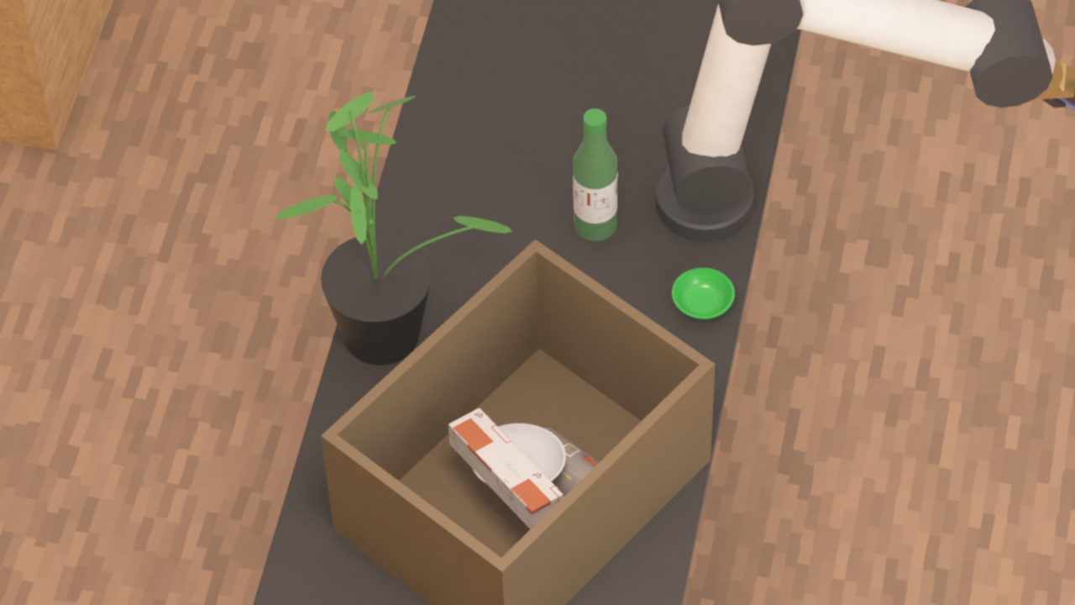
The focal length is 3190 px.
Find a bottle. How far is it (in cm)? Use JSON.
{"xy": [595, 181], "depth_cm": 428.3}
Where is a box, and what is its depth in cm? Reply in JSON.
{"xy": [503, 466], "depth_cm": 400.3}
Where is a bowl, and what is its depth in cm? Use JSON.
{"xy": [703, 293], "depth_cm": 433.0}
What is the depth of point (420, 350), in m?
4.018
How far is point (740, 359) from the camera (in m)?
5.089
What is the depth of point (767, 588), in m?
4.840
